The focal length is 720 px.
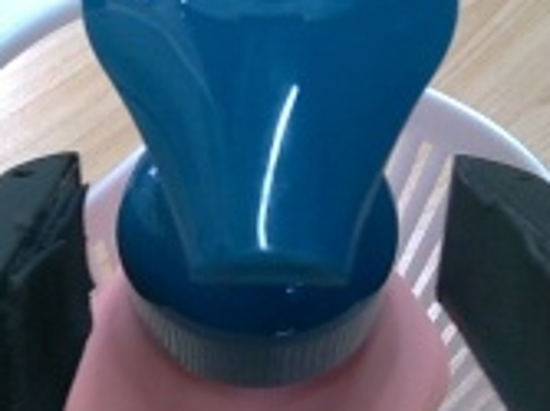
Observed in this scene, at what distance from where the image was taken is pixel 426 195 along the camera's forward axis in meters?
0.177

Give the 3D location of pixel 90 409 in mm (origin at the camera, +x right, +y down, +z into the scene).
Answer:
(-27, 30, 104)

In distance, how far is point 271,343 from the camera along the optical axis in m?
0.079

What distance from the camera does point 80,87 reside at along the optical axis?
0.291 m

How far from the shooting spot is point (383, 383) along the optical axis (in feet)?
0.387

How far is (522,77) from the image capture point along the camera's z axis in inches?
11.82

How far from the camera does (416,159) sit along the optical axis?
174 millimetres

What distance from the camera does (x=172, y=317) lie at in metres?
0.080

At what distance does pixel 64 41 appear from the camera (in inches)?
12.03

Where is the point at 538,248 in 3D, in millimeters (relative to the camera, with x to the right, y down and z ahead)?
(30, 5, 84)

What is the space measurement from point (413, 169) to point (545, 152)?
12.2 cm

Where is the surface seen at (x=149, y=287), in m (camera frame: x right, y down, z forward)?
(-0.014, 0.009, 0.080)

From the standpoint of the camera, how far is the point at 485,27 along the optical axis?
0.318 m
